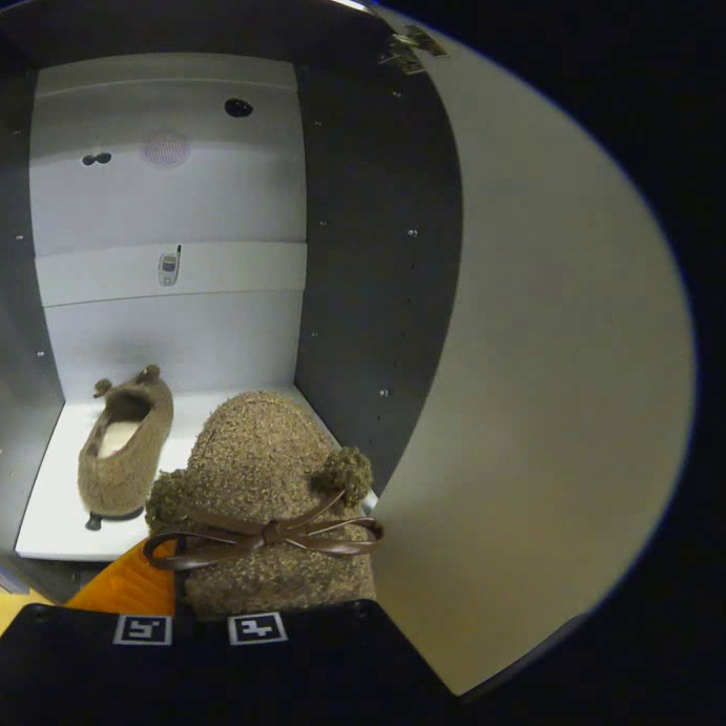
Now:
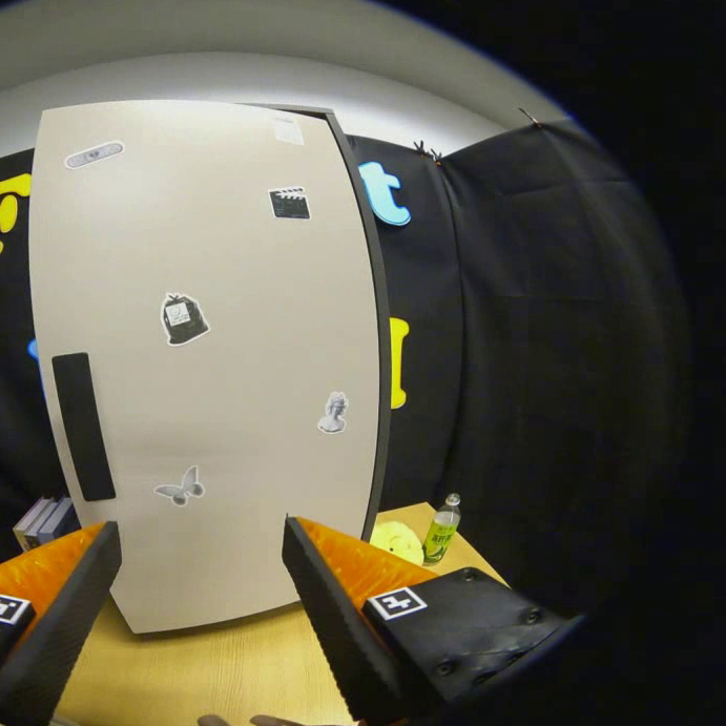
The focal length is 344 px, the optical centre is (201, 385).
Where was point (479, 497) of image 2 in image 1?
hidden
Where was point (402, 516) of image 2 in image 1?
hidden
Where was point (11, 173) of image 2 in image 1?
out of view
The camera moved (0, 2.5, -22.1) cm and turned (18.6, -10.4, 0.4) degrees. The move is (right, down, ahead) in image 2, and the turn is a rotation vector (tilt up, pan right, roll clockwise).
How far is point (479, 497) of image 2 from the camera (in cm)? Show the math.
Match in image 1: hidden, so can't triangulate
Depth by eye ≈ 82.7 cm
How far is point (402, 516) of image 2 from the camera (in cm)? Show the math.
Match in image 1: hidden, so can't triangulate
Depth by eye ≈ 75.9 cm
